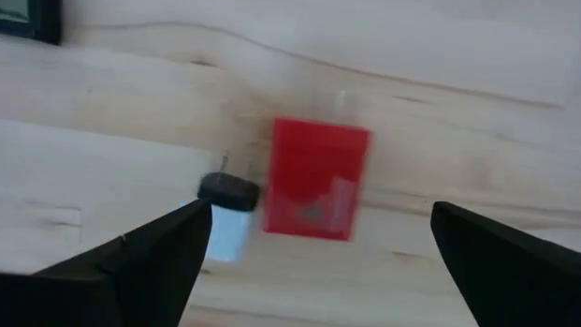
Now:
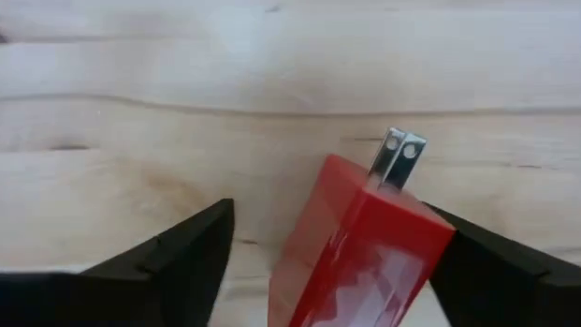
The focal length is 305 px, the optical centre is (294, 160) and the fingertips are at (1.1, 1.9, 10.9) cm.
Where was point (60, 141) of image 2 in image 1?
[198, 58]
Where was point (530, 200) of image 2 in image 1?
[508, 165]
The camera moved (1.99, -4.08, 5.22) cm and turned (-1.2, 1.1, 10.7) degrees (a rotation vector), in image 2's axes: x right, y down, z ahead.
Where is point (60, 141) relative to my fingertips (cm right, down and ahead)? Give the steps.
Same point in image 1: (198, 58)
Lens distortion: small
Corrected for the turn = (198, 58) rotated by (1.2, -1.1, -10.7) degrees = (173, 71)
Shift in x = 173 − 60 = 113 px
Pixels from centre = 173 − 294 = -121 px
Depth = (focal length × move right − pixels from centre × move ahead) ÷ shift = (305 × 1.99 − (-121) × 5.22) ÷ 113 = (606.95 − (-631.62)) ÷ 113 = 1238.57 ÷ 113 = 11.0 cm
Right of the camera ≈ -8.6 cm
Down from the camera ≈ -0.7 cm
Offset = (right, down, depth) − fingertips = (-8.6, -0.7, 11.0) − (1.1, 1.9, 10.9) = (-9.7, -2.6, 0.1) cm
Between the fingers? no
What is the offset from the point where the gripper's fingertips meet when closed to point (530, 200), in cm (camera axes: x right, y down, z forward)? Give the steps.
Same point in image 1: (508, 165)
Lens distortion: small
Corrected for the turn = (508, 165) rotated by (1.2, -1.1, -10.7) degrees = (496, 120)
Shift in y = 120 − 200 = -80 px
Pixels from centre = 120 − 160 = -40 px
Depth = (focal length × move down − pixels from centre × move ahead) ÷ shift = (305 × (-4.08) − (-40) × 5.22) ÷ (-80) = (-1244.4 − (-208.8)) ÷ (-80) = -1035.6 ÷ (-80) = 12.9 cm
Right of the camera = (x − centre x) × depth ÷ focal length = (530 − 294) × 12.9 ÷ 305 = 10.0 cm
Down from the camera = (y − centre y) × depth ÷ focal length = (200 − 160) × 12.9 ÷ 305 = 1.7 cm
Offset = (right, down, depth) − fingertips = (10.0, 1.7, 12.9) − (1.1, 1.9, 10.9) = (8.9, -0.2, 2.0) cm
Between the fingers? no
